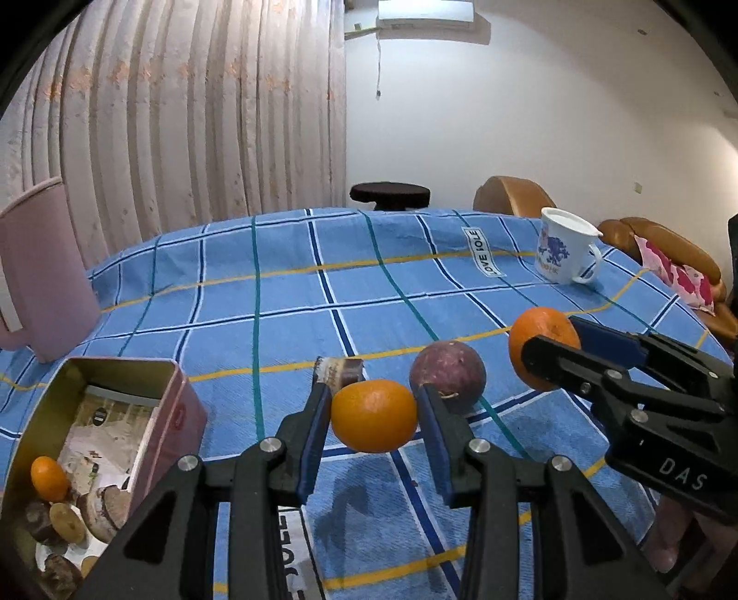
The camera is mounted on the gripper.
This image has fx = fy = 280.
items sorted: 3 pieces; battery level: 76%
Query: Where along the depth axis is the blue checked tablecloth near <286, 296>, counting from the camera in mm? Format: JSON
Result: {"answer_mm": 298}
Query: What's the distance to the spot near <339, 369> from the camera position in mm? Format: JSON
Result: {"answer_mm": 173}
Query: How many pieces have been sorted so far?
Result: 3 pieces
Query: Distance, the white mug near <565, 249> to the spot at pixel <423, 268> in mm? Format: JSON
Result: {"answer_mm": 214}
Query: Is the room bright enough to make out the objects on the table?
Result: Yes, the room is lit well enough to see the objects on the table clearly.
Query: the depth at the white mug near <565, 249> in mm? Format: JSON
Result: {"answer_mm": 327}
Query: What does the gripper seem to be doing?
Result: It seems to be picking up a small orange fruit from above the table.
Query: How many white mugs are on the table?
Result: One white mug
